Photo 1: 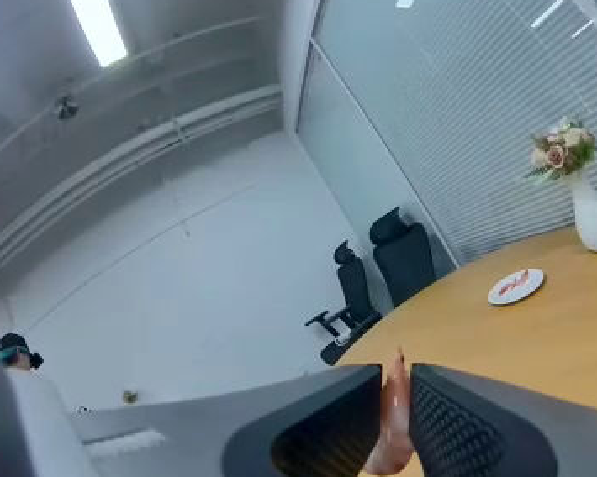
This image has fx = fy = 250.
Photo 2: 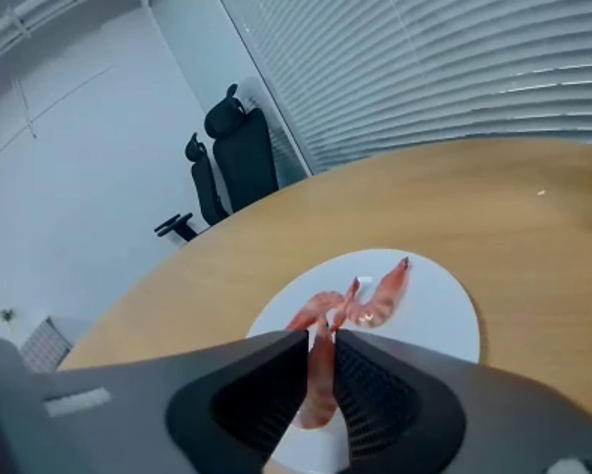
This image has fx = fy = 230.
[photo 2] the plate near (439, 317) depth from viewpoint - 0.4 feet
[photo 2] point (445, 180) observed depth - 0.8 feet
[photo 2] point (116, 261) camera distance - 5.6 feet
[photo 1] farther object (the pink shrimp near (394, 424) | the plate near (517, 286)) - The plate
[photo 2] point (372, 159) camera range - 1.5 feet
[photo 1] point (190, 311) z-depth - 7.7 feet
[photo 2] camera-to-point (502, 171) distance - 0.6 feet
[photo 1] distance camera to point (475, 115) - 2.3 feet
